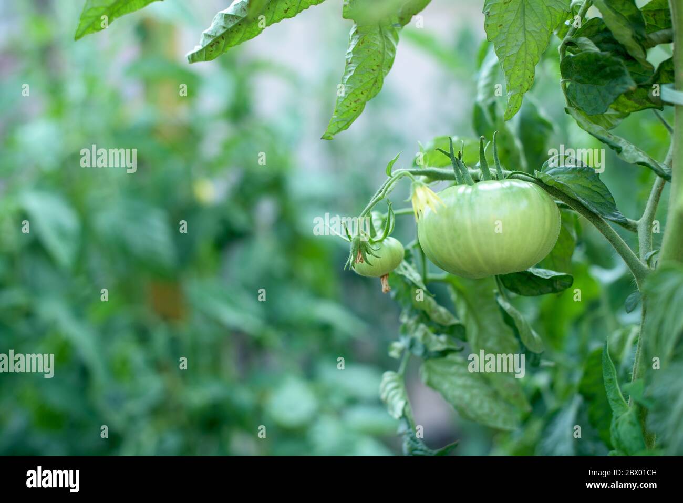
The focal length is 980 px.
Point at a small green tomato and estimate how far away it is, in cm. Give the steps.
Position in the image: (382, 261)
Edges: (368, 275), (400, 241)
Span in pixels = sqrt((400 - 368)**2 + (275 - 241)**2) = 47 px
Real span ~ 2.4 cm
Distance = focal length * real span / span in pixels = 980 * 2.4 / 47 = 50.0 cm
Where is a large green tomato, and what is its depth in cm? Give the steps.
Position in the image: (489, 228)
Edges: (420, 238), (559, 217)
Span in pixels = sqrt((559 - 420)**2 + (238 - 217)**2) = 141 px
Real span ~ 6.7 cm
Distance = focal length * real span / span in pixels = 980 * 6.7 / 141 = 46.6 cm
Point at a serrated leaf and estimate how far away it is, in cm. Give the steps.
Position in the image: (363, 72)
Edges: (330, 139), (386, 21)
Span in pixels = sqrt((386 - 330)**2 + (139 - 21)**2) = 131 px
Real span ~ 6.8 cm
Distance = focal length * real span / span in pixels = 980 * 6.8 / 131 = 50.9 cm
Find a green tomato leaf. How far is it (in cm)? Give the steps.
Position in the image: (487, 332)
Edges: (465, 279), (521, 410)
Span in pixels = sqrt((521 - 465)**2 + (410 - 279)**2) = 142 px
Real span ~ 9.1 cm
Distance = focal length * real span / span in pixels = 980 * 9.1 / 142 = 62.8 cm
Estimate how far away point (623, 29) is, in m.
0.49
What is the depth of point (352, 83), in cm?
50.9
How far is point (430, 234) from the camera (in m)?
0.48
